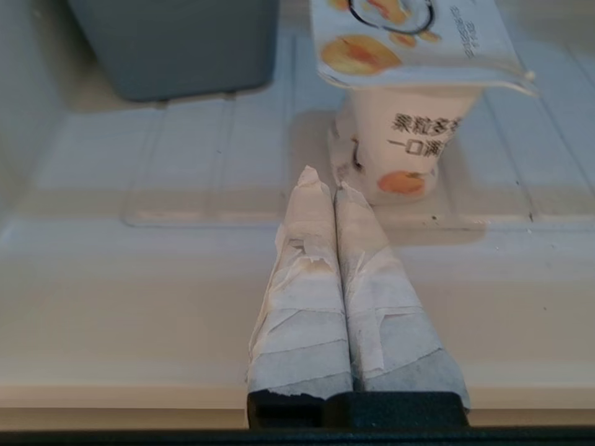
distance from camera to the surface at (231, 228)? Reply in plain English. Looks like 20.4 cm.
distance from camera to the surface at (169, 335)? Reply in plain English. Looks like 16.9 cm.
distance from camera to the surface at (95, 100)? Reply in plain English. Looks like 29.7 cm.
distance from camera to the surface at (277, 103)? Reply in plain English. Looks like 29.1 cm.
distance from camera to the surface at (60, 341)? Reply in plain English. Looks like 16.8 cm.
distance from camera to the surface at (265, 267)? Reply in plain English. Looks like 19.6 cm.
Estimate how far from the lens the surface at (566, 139) is. Reply in plain English. Maybe 23.9 cm.
